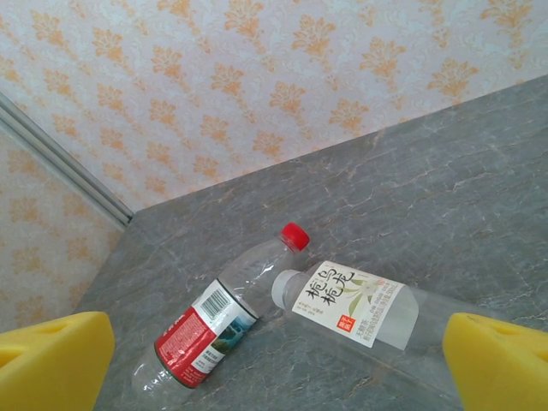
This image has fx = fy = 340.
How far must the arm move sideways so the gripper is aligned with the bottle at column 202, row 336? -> left by 7.2 centimetres
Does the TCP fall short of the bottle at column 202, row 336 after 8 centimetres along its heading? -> yes
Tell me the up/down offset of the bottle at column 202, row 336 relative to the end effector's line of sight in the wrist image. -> down by 18.2 centimetres
